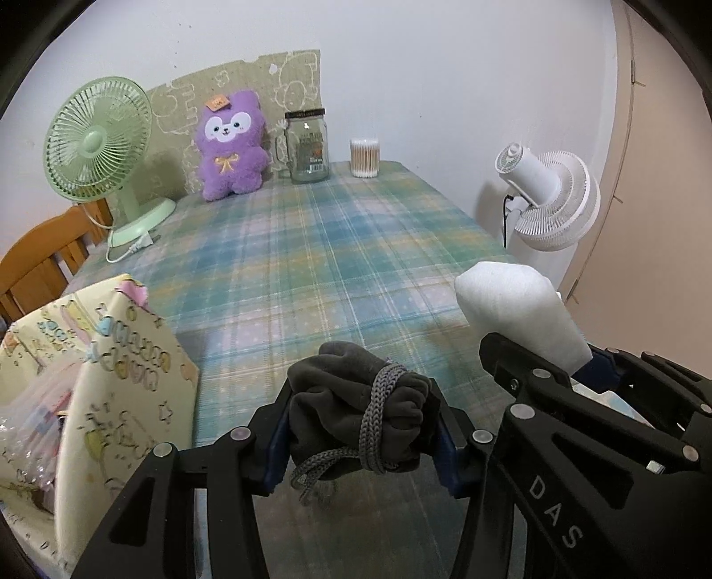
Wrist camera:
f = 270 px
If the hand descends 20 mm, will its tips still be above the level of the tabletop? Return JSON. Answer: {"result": true}
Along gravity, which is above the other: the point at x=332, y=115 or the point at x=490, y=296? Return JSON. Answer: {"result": "point at x=332, y=115"}
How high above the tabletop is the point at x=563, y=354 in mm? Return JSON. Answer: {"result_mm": 84}
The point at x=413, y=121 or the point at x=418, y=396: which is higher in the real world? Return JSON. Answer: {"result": "point at x=413, y=121"}
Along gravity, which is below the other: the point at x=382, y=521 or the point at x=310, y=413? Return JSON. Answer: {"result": "point at x=382, y=521"}
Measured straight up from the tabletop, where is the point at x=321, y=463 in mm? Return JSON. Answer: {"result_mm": 63}
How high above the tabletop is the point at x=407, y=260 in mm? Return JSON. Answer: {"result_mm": 0}
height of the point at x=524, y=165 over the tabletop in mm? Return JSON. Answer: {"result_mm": 55}
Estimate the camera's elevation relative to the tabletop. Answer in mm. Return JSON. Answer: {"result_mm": 162}
